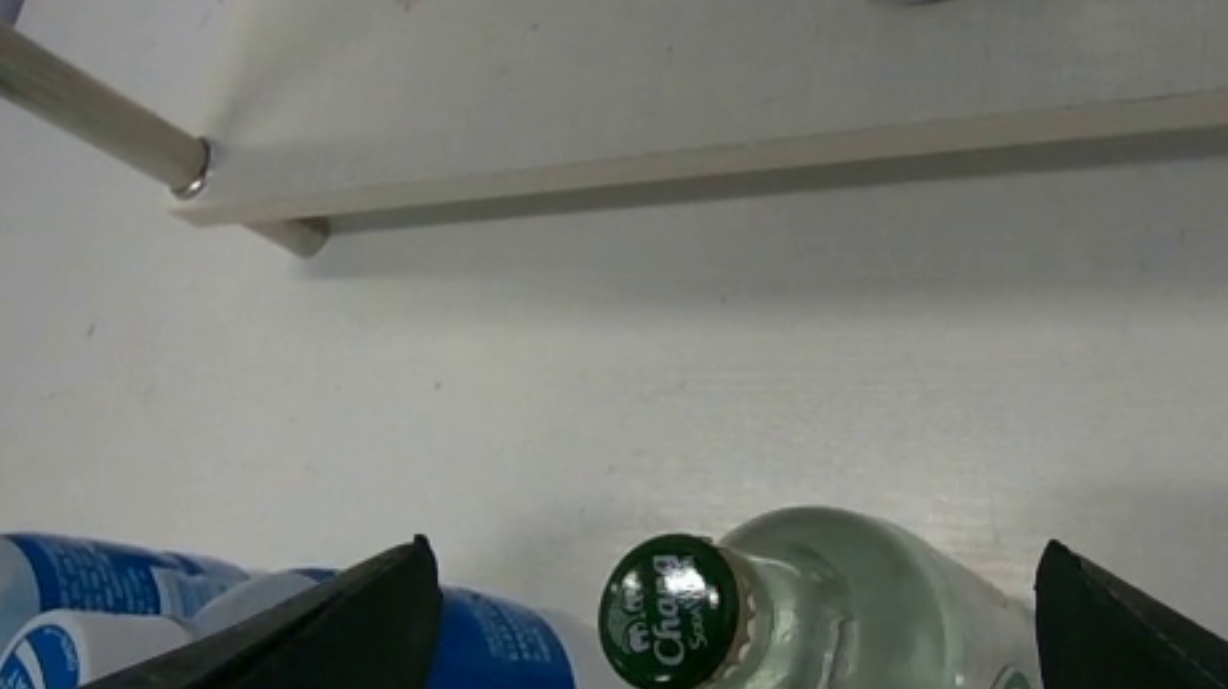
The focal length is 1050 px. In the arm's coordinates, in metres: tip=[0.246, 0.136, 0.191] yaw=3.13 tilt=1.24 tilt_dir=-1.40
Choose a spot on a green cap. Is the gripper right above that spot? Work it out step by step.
Green cap: at (674, 594)
Spot straight below the gripper: (900, 633)
Error right in the image ≈ -0.021 m
Error up in the image ≈ 0.002 m
Image right, in the arm's axes = (cos(yaw), sin(yaw)) = (cos(3.13), sin(3.13)) = (-1.000, 0.012)
Image up, in the arm's axes = (-sin(yaw), cos(yaw)) = (-0.012, -1.000)
Move = error right * image right + error up * image up = -0.021 * (-1.000, 0.012) + 0.002 * (-0.012, -1.000) = (0.021, -0.002) m
Goal = tip + move = (0.246, 0.136) + (0.021, -0.002) = (0.267, 0.134) m
Distance to move = sqrt(0.021^2 + (-0.002)^2) = 0.021 m
Lined up (within 0.02 m)? 0.021 >= 0.02, so no
